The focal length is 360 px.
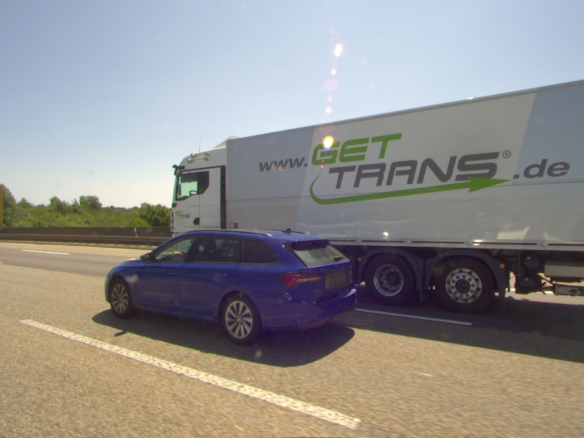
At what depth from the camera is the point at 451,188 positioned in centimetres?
621

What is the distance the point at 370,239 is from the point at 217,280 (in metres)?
3.33

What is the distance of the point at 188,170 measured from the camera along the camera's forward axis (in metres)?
10.1

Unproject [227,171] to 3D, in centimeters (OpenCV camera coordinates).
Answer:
(-160, -114, 911)

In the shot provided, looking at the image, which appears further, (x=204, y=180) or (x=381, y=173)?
(x=204, y=180)

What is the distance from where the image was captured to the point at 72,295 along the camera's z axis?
8135mm

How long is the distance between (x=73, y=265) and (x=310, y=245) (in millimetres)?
13123

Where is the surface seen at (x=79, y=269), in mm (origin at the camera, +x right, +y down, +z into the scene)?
(-7428, 1706, 12951)

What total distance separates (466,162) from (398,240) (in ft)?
5.83

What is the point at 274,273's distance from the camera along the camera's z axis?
14.5 ft

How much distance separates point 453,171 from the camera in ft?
20.2

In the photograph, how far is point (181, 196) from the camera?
33.5 ft

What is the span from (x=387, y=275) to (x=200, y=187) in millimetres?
5452

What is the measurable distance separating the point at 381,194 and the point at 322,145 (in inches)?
67.5

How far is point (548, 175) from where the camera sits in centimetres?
538

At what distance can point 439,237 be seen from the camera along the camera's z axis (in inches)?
256

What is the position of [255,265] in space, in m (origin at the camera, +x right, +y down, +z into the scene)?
(-0.46, 0.58, 4.64)

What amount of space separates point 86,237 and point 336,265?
30213mm

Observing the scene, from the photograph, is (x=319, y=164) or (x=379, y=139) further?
(x=319, y=164)

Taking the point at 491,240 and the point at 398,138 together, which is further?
the point at 398,138

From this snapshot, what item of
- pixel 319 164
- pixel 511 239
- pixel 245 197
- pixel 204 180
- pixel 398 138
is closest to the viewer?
pixel 511 239

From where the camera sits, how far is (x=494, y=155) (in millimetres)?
5822

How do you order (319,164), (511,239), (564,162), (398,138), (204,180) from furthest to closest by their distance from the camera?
(204,180)
(319,164)
(398,138)
(511,239)
(564,162)
